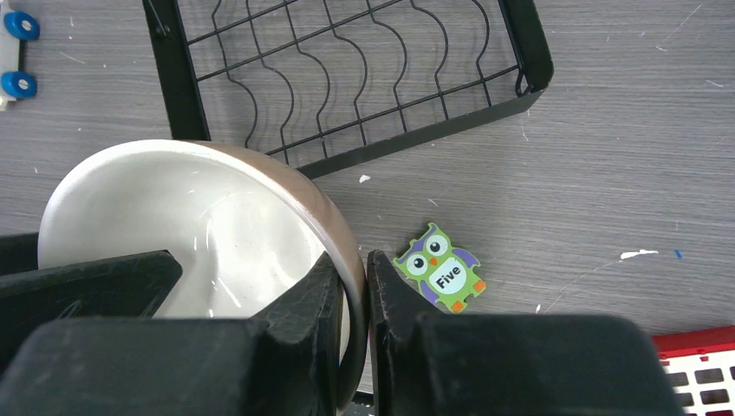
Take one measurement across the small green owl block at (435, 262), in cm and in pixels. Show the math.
Actual span ≈ 6.4 cm
Endpoints: (412, 240), (468, 295)
Apparent span = √((468 - 412)² + (295 - 240)²) = 78 px
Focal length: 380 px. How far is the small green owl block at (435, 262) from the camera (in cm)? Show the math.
Distance = focal length · actual span / apparent span = 380 · 6.4 / 78 = 31.2 cm
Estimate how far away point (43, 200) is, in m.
0.40
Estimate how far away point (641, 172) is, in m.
0.30
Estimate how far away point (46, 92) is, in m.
0.41
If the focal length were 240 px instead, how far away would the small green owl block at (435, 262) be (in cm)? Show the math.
Distance = focal length · actual span / apparent span = 240 · 6.4 / 78 = 19.7 cm
